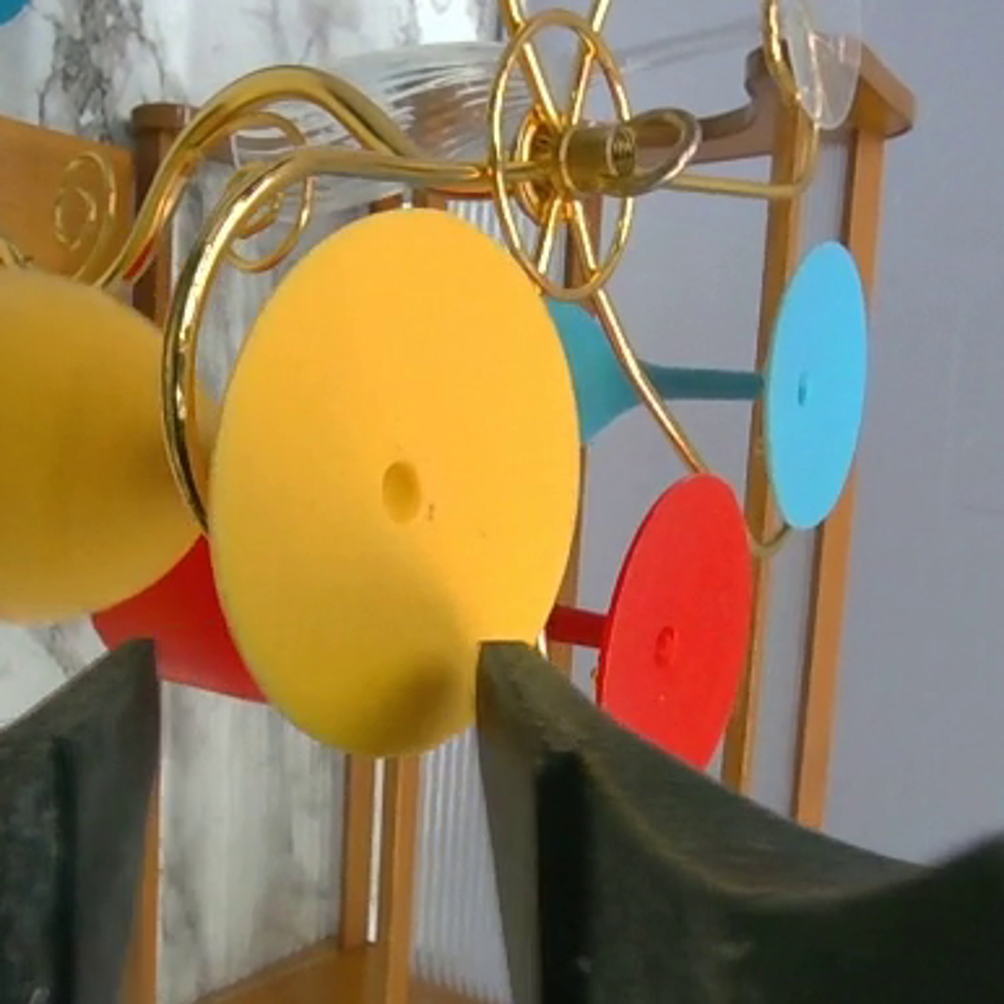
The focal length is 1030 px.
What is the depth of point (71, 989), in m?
0.094
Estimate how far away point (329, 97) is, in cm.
24.8
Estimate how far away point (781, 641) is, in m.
0.452
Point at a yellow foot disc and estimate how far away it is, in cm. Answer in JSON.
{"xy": [399, 448], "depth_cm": 13.8}
